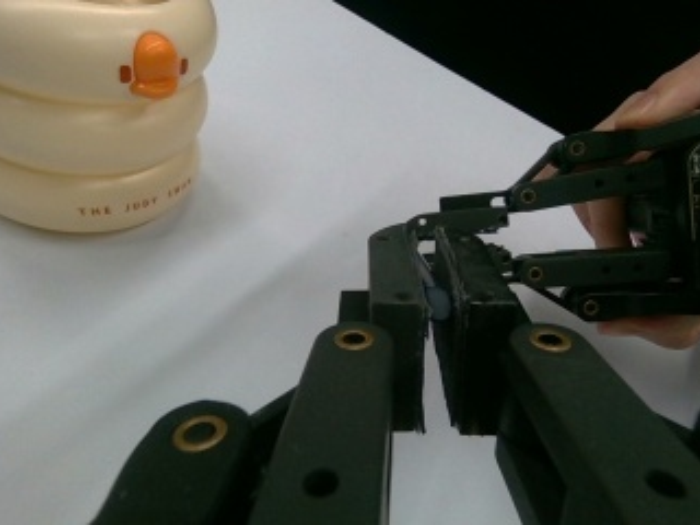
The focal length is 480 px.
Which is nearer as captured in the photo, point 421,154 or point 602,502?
point 602,502

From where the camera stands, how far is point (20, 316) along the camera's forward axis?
7.23 inches

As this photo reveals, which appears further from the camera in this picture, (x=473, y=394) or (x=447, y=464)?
(x=447, y=464)

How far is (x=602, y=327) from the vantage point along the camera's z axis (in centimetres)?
17.1

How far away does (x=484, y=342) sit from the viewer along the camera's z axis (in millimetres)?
82

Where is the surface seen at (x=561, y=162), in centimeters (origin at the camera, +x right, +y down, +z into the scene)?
(7.4, -3.5, 16.2)

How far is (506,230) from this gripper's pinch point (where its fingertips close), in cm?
23.5

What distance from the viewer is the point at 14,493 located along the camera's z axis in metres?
0.147

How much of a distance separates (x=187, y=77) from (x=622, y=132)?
15.7 centimetres

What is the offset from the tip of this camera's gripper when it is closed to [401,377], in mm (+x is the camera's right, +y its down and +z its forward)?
(-7, 18, -28)

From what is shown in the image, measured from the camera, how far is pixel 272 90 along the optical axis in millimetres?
353

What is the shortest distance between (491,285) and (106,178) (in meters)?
0.171

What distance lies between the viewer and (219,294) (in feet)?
0.717

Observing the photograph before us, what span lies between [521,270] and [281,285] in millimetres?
118

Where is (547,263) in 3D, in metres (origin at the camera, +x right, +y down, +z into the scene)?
(0.067, 0.000, 0.158)

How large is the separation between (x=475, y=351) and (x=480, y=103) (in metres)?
0.423

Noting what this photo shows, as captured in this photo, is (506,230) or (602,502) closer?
(602,502)

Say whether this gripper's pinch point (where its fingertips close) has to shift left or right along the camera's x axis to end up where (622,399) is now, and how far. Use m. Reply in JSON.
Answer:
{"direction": "right", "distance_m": 0.020}

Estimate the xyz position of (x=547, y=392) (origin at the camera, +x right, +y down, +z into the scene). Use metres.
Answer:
(0.026, 0.017, 0.062)

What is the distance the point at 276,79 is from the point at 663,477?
1.207 ft

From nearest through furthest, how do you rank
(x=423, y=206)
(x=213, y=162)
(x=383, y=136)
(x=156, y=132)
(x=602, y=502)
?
(x=602, y=502) < (x=156, y=132) < (x=213, y=162) < (x=423, y=206) < (x=383, y=136)

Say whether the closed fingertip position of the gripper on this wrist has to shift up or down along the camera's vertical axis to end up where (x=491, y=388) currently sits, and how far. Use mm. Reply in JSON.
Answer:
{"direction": "down", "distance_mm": 21}

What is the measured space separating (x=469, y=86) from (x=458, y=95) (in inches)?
1.32

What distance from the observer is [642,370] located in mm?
275

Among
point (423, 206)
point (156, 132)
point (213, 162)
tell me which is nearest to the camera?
point (156, 132)

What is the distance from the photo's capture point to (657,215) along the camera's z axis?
155 mm

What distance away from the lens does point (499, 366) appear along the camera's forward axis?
0.082m
